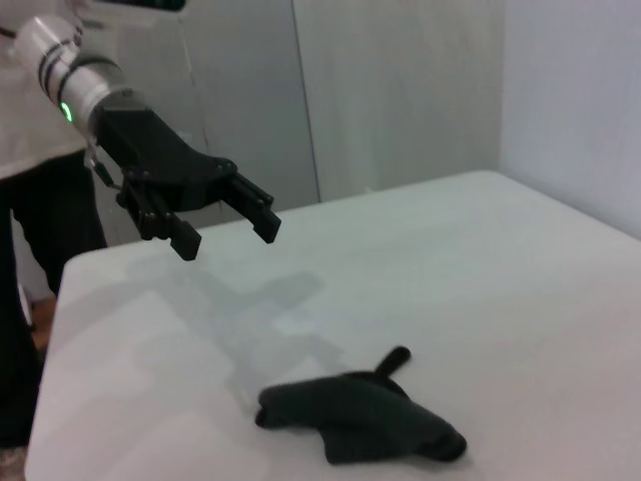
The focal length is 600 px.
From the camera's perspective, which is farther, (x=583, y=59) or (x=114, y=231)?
(x=114, y=231)

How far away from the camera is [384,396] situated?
1.341 ft

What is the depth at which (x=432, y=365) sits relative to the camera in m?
0.481

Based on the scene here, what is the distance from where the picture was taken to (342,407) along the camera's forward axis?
1.357 ft

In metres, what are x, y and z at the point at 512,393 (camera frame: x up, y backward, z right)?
(-0.110, -0.444, 0.134)

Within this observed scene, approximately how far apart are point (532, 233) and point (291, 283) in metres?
0.274

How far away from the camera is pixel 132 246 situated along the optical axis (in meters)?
0.735

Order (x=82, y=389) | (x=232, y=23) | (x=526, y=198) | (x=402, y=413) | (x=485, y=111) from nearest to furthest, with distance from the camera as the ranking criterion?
(x=402, y=413) → (x=82, y=389) → (x=526, y=198) → (x=485, y=111) → (x=232, y=23)

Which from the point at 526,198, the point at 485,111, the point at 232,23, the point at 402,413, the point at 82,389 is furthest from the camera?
the point at 232,23

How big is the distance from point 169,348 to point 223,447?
14.0 centimetres

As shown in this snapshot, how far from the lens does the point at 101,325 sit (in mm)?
576

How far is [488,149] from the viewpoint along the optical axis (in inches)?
40.15

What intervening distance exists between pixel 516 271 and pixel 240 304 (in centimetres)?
27.4

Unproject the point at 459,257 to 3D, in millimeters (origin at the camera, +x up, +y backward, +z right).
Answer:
(-16, -641, 139)

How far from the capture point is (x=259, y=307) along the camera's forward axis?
582 millimetres

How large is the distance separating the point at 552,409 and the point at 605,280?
20.1 centimetres

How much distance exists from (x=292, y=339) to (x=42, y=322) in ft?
4.919

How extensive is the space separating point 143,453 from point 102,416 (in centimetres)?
5.9

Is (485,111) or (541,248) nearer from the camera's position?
(541,248)

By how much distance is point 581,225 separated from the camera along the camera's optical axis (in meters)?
0.684

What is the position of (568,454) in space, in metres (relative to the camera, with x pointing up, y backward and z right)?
(-0.135, -0.389, 0.153)

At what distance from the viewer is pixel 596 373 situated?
458 millimetres

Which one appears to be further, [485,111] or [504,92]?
[485,111]
